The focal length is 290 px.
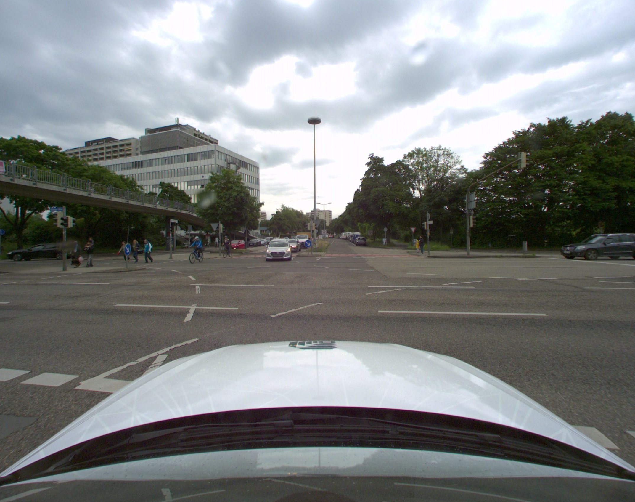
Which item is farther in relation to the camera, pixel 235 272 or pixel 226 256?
pixel 226 256

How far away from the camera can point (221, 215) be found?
95.1ft

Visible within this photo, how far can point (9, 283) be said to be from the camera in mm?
9667

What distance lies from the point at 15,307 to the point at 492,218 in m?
36.8

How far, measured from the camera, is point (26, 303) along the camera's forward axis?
253 inches

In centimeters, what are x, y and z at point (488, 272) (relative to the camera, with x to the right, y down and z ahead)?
(657, 78, 1138)

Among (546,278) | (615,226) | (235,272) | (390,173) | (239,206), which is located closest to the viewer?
(546,278)

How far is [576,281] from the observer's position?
8.80 m

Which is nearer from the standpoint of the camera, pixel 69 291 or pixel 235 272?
pixel 69 291

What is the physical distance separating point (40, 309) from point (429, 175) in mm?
43576

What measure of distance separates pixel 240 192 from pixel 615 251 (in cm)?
2958

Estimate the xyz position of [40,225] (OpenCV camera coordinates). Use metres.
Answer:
(-44.10, -4.05, 43.88)

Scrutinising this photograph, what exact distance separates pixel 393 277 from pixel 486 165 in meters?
35.8

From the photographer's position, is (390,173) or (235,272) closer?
(235,272)

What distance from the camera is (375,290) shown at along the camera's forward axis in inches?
303

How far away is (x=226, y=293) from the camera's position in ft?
24.4

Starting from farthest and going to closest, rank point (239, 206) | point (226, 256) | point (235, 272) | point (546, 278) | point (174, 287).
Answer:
point (239, 206), point (226, 256), point (235, 272), point (546, 278), point (174, 287)

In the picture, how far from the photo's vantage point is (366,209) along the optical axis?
4845 cm

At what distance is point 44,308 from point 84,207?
31139 millimetres

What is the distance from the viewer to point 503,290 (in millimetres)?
7591

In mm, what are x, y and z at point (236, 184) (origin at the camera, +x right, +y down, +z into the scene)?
(-8712, -7029, 29813)

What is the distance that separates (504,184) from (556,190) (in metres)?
4.23

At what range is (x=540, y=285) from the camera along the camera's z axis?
8.18 metres
